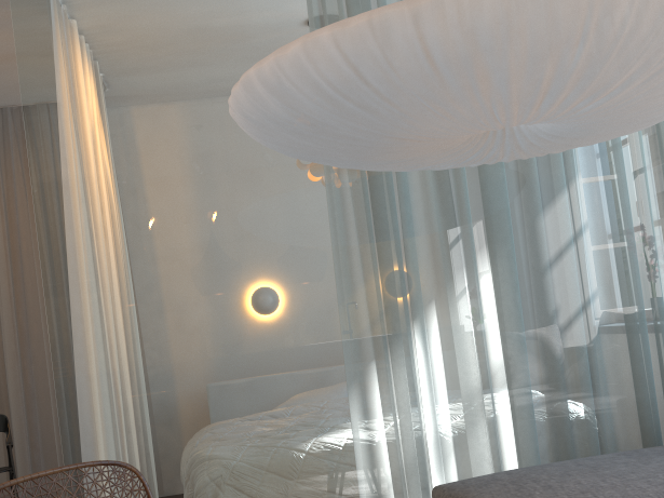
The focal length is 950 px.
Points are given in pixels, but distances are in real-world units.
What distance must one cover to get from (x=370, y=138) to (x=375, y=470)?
5.49 ft

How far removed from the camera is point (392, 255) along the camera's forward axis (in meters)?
3.69

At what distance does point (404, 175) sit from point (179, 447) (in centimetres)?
134

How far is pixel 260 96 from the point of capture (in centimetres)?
228

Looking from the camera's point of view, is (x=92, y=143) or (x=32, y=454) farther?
(x=32, y=454)

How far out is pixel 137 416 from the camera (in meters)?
3.54

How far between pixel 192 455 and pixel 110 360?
47cm

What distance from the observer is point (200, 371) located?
11.8 feet

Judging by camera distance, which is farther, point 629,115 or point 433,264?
point 433,264

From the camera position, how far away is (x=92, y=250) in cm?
359

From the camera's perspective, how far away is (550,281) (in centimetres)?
373

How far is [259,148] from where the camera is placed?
3.68m

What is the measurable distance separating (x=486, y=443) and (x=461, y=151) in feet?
4.68

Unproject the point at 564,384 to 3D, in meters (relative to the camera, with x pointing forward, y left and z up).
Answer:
(3.70, -0.91, -0.53)

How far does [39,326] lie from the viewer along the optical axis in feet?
21.1

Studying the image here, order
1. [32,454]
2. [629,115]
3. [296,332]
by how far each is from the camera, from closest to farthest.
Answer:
[629,115], [296,332], [32,454]

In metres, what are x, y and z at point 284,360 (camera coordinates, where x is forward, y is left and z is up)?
(3.61, 0.18, -0.42)

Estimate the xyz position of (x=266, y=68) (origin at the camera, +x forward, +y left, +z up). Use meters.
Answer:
(2.18, 0.15, 0.41)

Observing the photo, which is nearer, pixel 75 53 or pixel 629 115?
pixel 629 115

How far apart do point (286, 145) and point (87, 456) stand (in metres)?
1.62

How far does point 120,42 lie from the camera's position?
3674 mm

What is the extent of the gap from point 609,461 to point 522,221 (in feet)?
3.32

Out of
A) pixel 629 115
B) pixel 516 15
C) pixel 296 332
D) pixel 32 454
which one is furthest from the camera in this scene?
pixel 32 454
